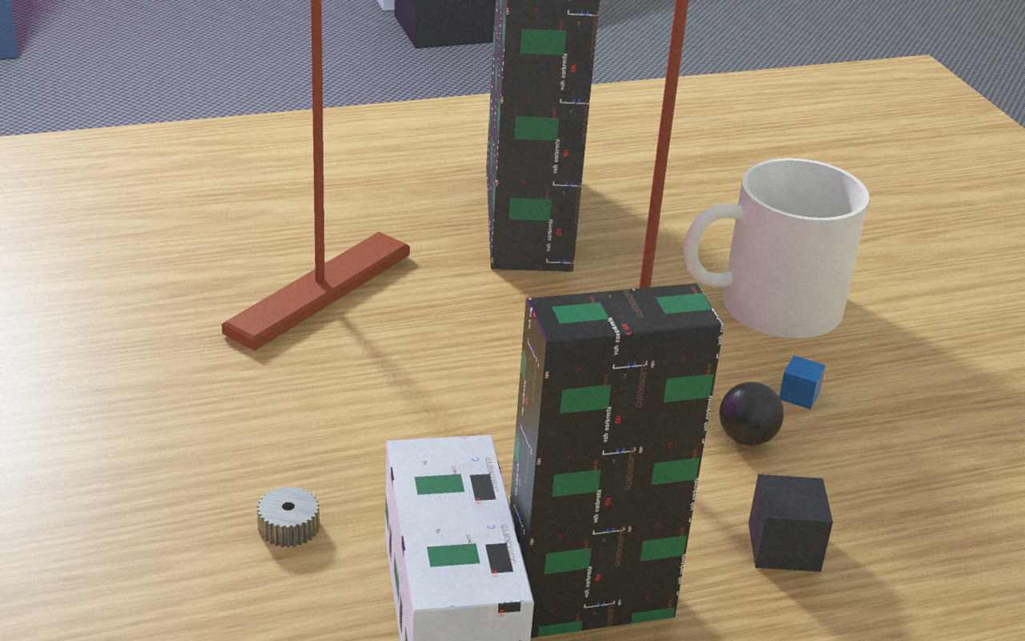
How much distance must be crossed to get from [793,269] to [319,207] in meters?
0.321

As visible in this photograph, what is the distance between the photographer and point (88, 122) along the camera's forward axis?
282.7cm

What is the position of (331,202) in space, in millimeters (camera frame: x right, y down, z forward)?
(-139, -91, 1155)

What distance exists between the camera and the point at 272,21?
3271mm

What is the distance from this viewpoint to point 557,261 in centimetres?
108.6

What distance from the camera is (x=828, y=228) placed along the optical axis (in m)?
0.990

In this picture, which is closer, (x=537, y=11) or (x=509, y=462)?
(x=509, y=462)

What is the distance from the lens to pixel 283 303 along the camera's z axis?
1014 mm

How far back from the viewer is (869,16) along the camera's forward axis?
350.2 cm

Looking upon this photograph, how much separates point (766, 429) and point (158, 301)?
422mm

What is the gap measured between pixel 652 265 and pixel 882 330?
0.271 metres

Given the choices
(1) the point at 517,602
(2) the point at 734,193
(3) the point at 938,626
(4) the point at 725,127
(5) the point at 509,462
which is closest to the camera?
(1) the point at 517,602

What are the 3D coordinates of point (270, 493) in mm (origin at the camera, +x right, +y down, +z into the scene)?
(-137, 98, 848)

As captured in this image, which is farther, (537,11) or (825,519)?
(537,11)

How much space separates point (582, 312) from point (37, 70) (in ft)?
8.367

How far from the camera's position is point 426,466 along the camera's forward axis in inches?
31.14

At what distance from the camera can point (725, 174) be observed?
1232 millimetres

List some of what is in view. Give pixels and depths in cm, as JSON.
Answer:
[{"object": "mug", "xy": [787, 251], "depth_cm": 100.1}, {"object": "box", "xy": [453, 543], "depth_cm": 74.3}]
